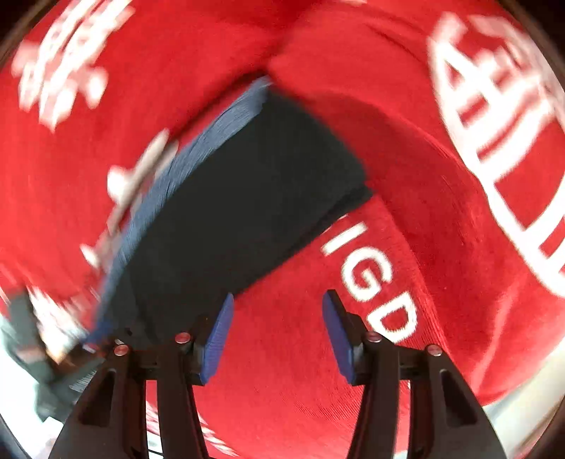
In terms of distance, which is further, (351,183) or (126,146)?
(126,146)

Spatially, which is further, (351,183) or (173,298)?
(173,298)

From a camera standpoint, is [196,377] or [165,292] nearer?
[196,377]

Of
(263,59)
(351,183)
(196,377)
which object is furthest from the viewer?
(263,59)

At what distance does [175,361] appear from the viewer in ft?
0.202

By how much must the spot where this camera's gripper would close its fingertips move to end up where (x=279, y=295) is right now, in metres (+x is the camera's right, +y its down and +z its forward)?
(0.000, 0.006, 0.033)

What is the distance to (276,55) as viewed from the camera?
0.185m

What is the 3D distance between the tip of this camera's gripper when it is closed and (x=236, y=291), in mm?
57

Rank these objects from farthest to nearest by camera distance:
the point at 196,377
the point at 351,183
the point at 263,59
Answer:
the point at 263,59
the point at 351,183
the point at 196,377

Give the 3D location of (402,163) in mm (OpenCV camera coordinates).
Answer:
(90, -56, 134)

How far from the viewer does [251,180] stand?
0.166 meters

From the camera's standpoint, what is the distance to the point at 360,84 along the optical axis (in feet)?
0.468

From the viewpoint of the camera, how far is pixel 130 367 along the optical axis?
0.056 m

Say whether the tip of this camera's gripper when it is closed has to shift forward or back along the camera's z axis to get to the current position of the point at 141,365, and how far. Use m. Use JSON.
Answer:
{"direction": "back", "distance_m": 0.068}

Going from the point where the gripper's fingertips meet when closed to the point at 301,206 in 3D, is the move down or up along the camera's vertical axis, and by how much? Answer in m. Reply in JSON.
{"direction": "up", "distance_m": 0.059}

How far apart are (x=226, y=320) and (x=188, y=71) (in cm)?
25.1

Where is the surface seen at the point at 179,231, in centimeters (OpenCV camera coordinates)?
(-9.5, -0.8, 19.7)

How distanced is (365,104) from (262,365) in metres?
0.230

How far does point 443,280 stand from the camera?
0.382 feet

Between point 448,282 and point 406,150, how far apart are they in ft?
0.321

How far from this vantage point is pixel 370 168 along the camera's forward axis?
0.496 ft

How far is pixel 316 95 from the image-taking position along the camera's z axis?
6.63 inches

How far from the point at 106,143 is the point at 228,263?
9.10 inches

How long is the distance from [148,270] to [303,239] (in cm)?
18.1

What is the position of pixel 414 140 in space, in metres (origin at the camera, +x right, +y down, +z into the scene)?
(0.098, -0.071, 0.123)

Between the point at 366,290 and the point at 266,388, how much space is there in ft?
0.384

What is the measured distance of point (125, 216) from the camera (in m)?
0.284
